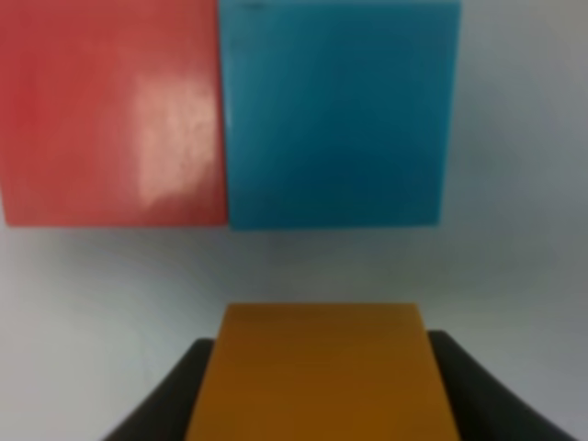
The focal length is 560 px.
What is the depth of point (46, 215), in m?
0.101
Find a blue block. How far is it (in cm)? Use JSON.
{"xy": [337, 87], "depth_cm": 9.5}
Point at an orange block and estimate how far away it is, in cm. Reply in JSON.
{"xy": [299, 372], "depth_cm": 10.5}
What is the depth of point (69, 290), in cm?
16.3
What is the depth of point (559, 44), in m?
0.144
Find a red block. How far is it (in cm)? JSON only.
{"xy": [111, 138], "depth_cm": 9.8}
